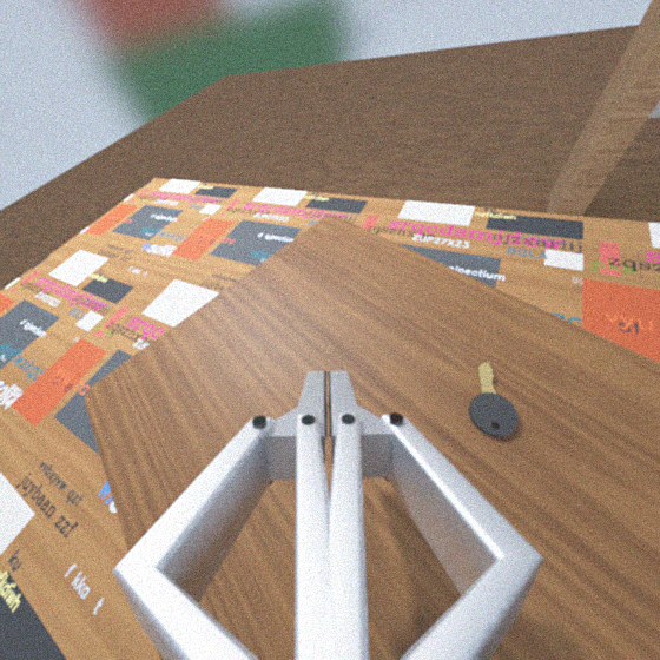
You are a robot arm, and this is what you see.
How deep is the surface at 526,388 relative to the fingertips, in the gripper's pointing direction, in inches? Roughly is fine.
The surface at 526,388 is 1 in ahead.
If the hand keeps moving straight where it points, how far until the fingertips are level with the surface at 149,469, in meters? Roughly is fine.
About 0.02 m, forward only.
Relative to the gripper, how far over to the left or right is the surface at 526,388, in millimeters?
For the surface at 526,388: 113 mm right.
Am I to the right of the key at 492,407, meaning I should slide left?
no
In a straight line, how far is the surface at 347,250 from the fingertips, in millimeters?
Close to 158 mm.
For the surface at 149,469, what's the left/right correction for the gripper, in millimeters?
Maybe 110 mm left.
